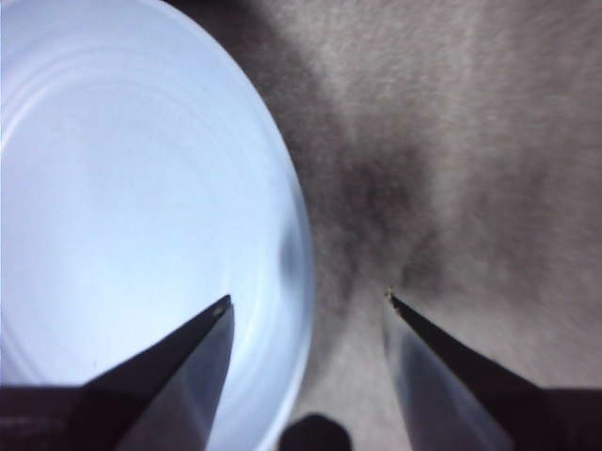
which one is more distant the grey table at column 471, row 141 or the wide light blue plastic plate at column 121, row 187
the wide light blue plastic plate
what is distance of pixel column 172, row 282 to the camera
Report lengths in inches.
around 6.6 in
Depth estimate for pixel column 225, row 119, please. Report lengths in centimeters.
around 15.3 cm
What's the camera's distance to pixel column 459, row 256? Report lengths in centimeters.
around 13.5 cm
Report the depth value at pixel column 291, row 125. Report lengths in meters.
around 0.151 m
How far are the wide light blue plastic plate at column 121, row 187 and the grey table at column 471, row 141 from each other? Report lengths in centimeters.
around 13.1 cm
